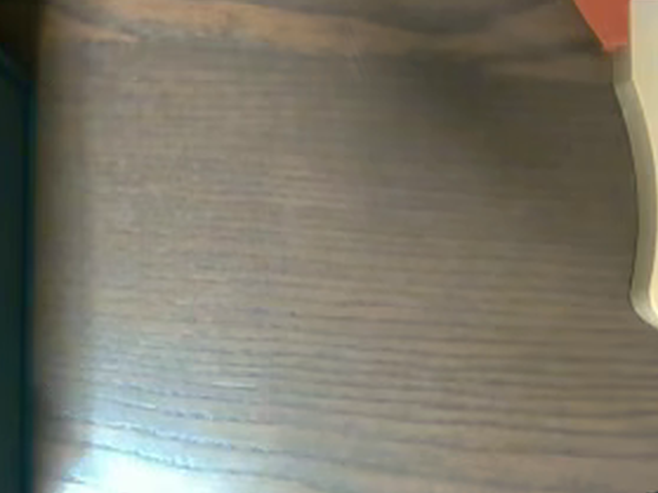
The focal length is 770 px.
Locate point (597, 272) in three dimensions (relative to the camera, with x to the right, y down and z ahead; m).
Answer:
(0.105, 0.011, 0.311)

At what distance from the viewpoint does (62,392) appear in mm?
290

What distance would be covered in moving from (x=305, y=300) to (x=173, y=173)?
0.072 meters

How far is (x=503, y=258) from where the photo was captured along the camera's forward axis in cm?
30.9

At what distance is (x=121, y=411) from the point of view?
29.1 cm

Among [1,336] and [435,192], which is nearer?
[1,336]

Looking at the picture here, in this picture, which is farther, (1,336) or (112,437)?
(112,437)

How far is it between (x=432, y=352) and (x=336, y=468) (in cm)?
5.9

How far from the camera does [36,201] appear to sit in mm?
294

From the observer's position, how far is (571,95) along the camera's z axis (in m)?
0.316

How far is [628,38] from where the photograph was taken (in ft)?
0.999

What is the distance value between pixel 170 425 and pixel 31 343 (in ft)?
0.208

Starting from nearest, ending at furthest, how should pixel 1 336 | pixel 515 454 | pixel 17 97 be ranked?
pixel 1 336, pixel 17 97, pixel 515 454

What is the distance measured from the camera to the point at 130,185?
0.298m

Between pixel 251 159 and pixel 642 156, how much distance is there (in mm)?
151

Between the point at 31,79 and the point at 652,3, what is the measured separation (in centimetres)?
24.1

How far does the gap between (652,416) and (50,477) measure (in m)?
0.236

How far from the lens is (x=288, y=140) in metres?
0.305

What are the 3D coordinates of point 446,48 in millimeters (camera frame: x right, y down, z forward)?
(46, -79, 313)

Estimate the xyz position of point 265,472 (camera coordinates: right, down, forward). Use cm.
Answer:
(-2.5, 8.8, 29.4)

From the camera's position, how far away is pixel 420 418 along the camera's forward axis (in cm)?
30.1

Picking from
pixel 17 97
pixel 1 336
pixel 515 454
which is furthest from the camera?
pixel 515 454
